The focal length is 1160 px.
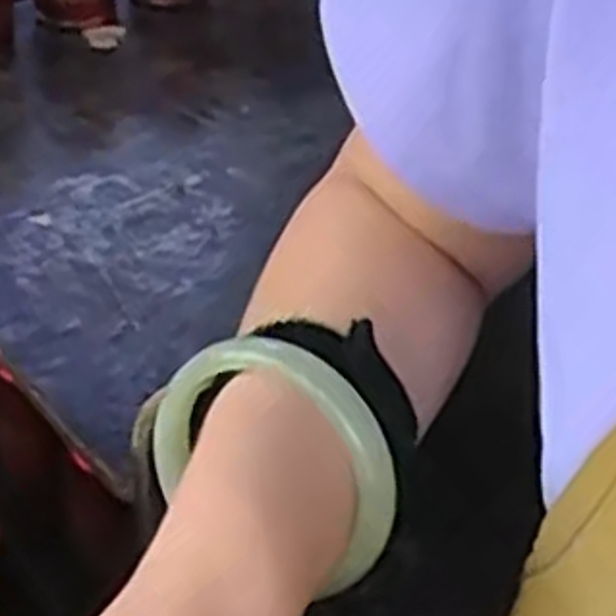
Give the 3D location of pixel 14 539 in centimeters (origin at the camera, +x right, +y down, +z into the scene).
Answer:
(-18.6, 14.7, 72.8)

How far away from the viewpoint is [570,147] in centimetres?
26.0

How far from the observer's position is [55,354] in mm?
742

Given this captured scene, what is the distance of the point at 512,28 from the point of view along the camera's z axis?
0.290m

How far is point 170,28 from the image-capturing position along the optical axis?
114.6 cm

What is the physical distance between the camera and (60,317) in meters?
0.772

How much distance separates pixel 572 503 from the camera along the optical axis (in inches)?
10.49

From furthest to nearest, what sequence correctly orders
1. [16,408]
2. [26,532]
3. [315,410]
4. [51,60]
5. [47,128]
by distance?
[51,60], [47,128], [16,408], [26,532], [315,410]

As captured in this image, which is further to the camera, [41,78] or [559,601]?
[41,78]

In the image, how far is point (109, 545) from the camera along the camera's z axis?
2.395ft

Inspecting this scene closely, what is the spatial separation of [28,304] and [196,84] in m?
0.349

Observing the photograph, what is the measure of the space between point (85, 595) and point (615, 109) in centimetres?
55.2

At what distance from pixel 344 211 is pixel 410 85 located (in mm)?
90

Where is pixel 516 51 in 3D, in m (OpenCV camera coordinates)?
(0.053, -0.065, 0.295)

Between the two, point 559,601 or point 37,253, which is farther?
point 37,253

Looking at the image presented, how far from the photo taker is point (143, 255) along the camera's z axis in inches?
32.40

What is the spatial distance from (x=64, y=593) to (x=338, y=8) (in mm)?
474

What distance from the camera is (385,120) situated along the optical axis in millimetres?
331

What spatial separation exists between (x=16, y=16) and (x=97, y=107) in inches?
7.19

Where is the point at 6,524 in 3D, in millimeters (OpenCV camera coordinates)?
(-194, 139, 739)

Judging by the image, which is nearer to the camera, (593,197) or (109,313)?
(593,197)

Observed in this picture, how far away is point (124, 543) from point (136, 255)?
0.684ft

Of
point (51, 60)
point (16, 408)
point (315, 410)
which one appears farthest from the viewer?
point (51, 60)
